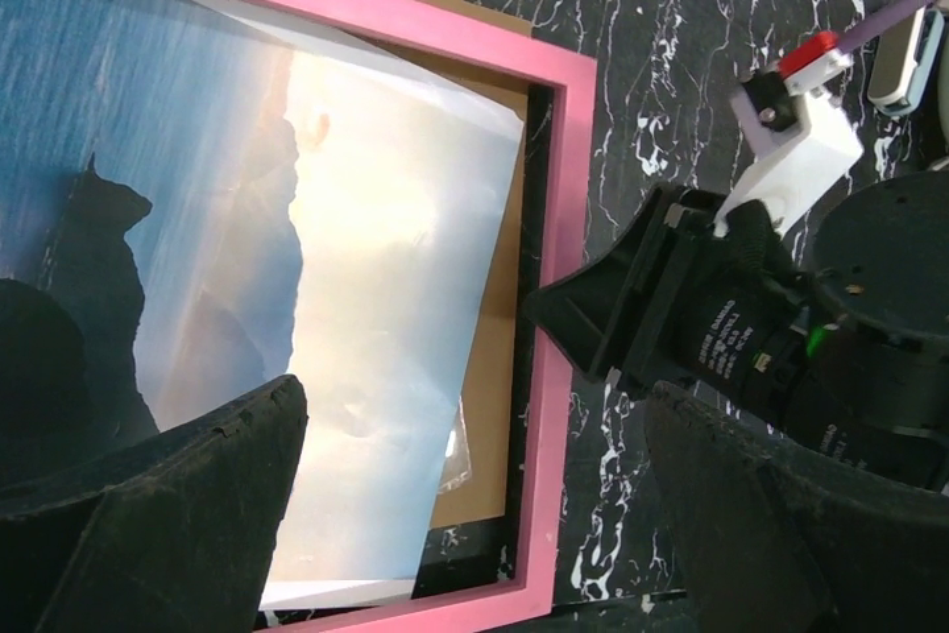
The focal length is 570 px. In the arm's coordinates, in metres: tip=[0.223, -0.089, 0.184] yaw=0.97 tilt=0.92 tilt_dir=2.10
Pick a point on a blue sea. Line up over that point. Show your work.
Blue sea: pixel (121, 79)
Going straight down, the gripper lands at: (318, 333)
Offset right in the picture ≈ -0.084 m
Offset up in the picture ≈ 0.113 m
Picture right, in the arm's axes = (cos(yaw), sin(yaw)) = (cos(0.97), sin(0.97)) = (0.565, 0.825)
Picture up, in the arm's axes = (-sin(yaw), cos(yaw)) = (-0.825, 0.565)
Move = offset right × picture right + offset up × picture up = -0.084 × (0.565, 0.825) + 0.113 × (-0.825, 0.565) = (-0.141, -0.005) m
Target = tip + move = (0.223, -0.089) + (-0.141, -0.005) = (0.082, -0.094) m
Length of the move = √((-0.141)² + (-0.005)²) = 0.141 m
Already lined up (within 0.02 m)? 0.141 ≥ 0.02, so no
